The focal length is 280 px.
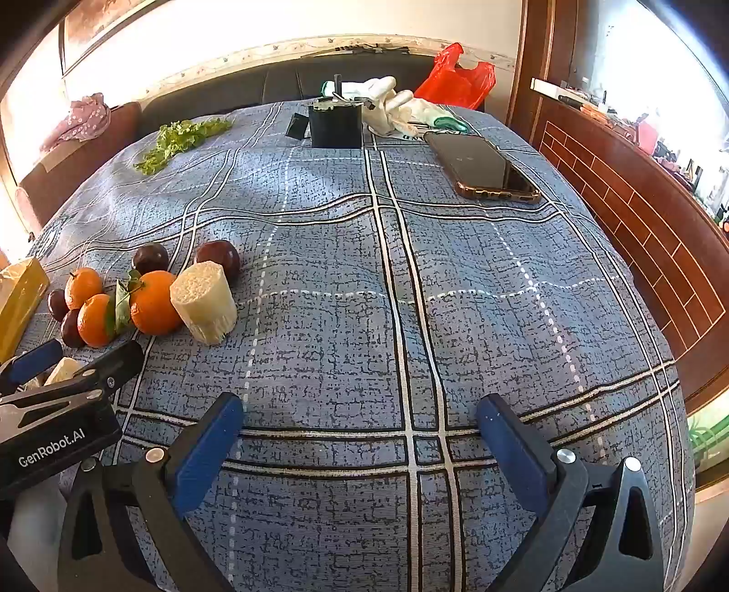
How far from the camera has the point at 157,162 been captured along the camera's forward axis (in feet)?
1.018

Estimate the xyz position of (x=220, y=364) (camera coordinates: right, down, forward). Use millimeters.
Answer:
(-68, 24, 123)

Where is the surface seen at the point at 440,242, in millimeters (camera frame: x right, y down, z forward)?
(49, -45, 164)

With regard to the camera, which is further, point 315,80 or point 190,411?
point 315,80

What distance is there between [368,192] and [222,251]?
11.5 centimetres

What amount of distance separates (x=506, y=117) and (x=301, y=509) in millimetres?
1690

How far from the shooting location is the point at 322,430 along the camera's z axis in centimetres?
10.3

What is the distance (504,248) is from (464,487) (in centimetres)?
14.1

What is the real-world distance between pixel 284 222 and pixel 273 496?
0.555 feet

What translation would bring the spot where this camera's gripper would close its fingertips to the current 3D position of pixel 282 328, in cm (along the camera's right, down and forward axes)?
(-3.8, -3.0, 0.2)

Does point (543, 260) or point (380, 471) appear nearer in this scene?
point (380, 471)

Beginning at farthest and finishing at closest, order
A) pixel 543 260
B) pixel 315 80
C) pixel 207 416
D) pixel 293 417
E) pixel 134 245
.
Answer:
pixel 315 80, pixel 134 245, pixel 543 260, pixel 293 417, pixel 207 416

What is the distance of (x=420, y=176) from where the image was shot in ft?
0.711

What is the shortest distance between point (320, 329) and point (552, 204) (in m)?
0.213

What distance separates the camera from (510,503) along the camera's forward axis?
78mm

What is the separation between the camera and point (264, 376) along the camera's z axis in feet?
0.386

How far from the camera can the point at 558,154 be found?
723 millimetres

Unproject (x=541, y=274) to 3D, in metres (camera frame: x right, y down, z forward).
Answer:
(0.108, -0.024, 0.141)

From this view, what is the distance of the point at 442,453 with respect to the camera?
0.310 feet

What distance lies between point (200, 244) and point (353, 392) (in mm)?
155

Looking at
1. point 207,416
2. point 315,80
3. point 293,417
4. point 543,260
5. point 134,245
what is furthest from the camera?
point 315,80

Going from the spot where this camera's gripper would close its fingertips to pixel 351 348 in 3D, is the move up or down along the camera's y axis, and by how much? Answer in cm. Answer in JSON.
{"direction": "up", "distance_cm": 2.1}

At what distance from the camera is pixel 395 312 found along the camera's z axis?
0.136 m

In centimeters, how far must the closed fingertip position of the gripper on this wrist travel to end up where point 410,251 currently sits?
8.4

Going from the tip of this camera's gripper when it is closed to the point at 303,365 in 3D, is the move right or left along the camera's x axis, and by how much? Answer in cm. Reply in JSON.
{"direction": "left", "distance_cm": 2.6}

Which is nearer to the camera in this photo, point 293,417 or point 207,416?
point 207,416

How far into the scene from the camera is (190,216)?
0.185 m
